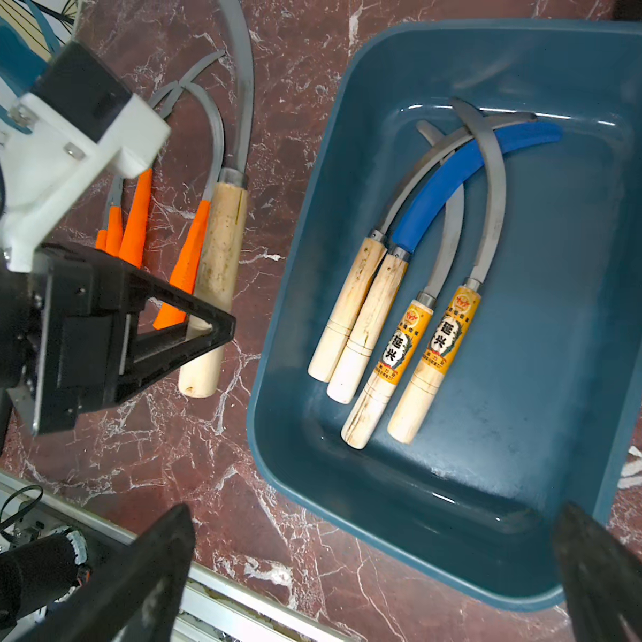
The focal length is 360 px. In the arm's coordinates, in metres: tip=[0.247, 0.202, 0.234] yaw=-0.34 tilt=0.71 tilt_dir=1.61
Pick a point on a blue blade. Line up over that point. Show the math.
Blue blade: at (456, 184)
Spot straight below the gripper: (452, 431)
Error right in the picture ~ 0.013 m
Error up in the picture ~ 0.195 m
Picture right, in the arm's axes = (cos(yaw), sin(yaw)) = (cos(-0.34), sin(-0.34)) = (0.943, -0.333)
Picture up, in the arm's axes = (-sin(yaw), cos(yaw)) = (0.333, 0.943)
Move = error right * picture right + error up * picture up = 0.013 * (0.943, -0.333) + 0.195 * (0.333, 0.943) = (0.077, 0.180) m
Goal = tip + move = (0.247, 0.202) + (0.077, 0.180) = (0.324, 0.382) m
Length of the move = sqrt(0.077**2 + 0.180**2) = 0.196 m
Lined up before moving (within 0.02 m)? 0.196 >= 0.02, so no
